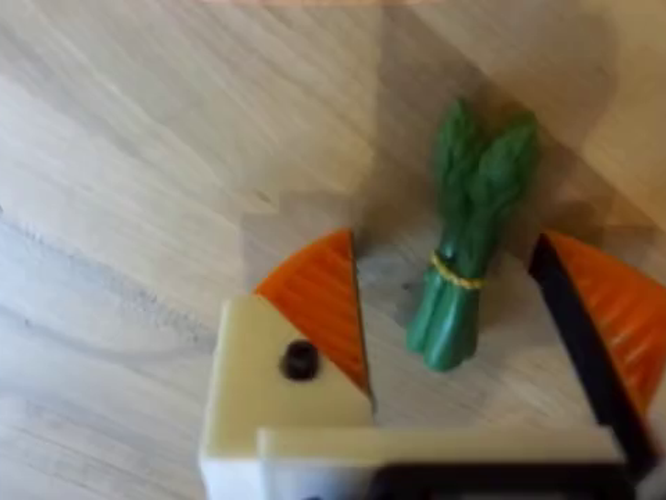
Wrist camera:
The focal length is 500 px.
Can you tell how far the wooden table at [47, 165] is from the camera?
Roughly 0.165m from the viewpoint.

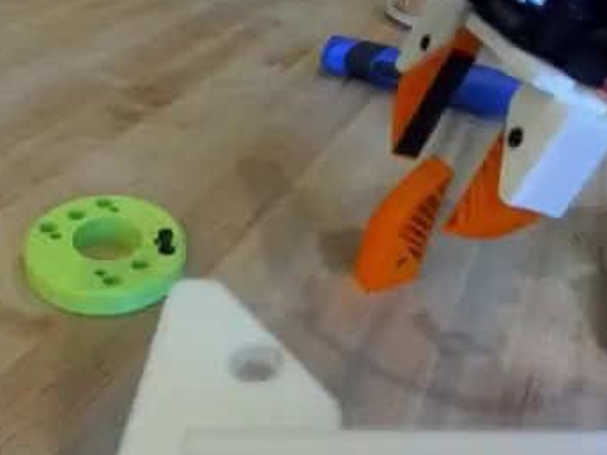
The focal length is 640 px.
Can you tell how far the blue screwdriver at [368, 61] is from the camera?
Roughly 0.635m from the viewpoint.

